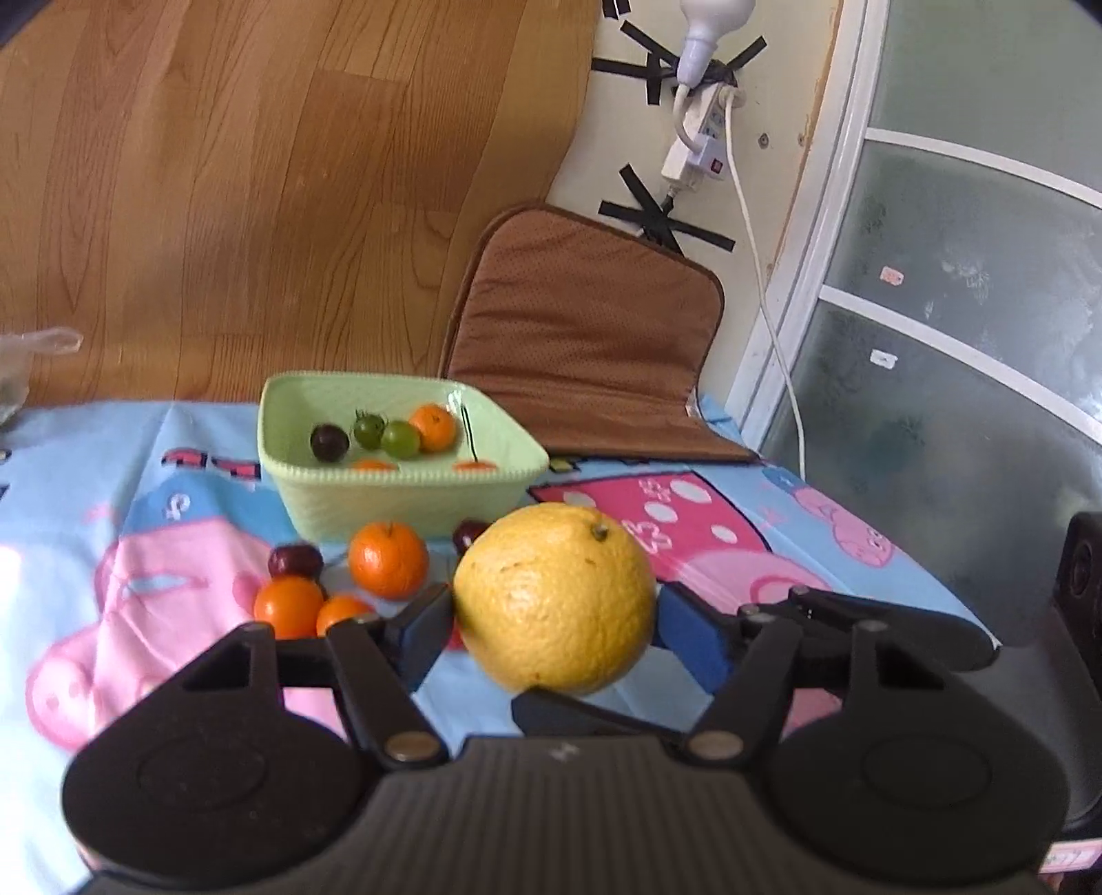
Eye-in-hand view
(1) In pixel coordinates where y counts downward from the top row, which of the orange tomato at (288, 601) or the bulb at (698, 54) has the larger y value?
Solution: the orange tomato
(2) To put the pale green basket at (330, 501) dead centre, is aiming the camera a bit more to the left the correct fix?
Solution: yes
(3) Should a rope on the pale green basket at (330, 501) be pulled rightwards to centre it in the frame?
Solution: yes
